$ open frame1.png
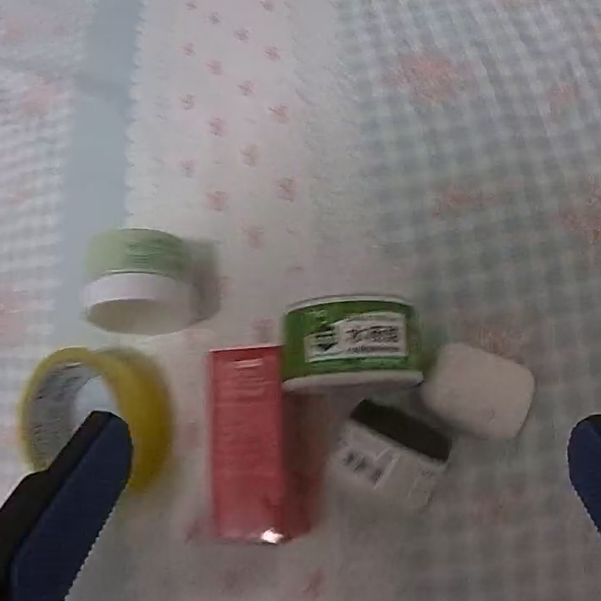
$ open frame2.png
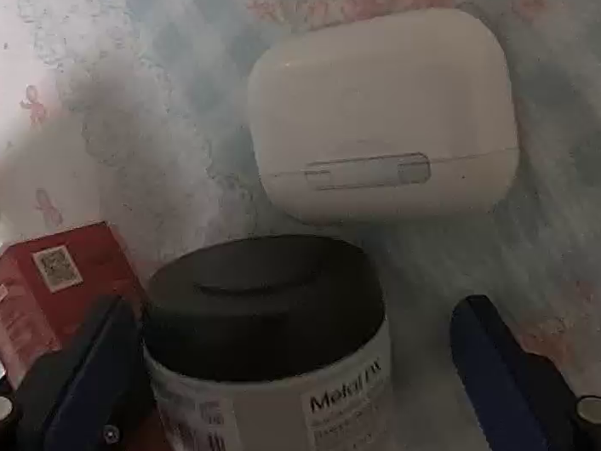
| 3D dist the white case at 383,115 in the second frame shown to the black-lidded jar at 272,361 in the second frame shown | 51 mm |
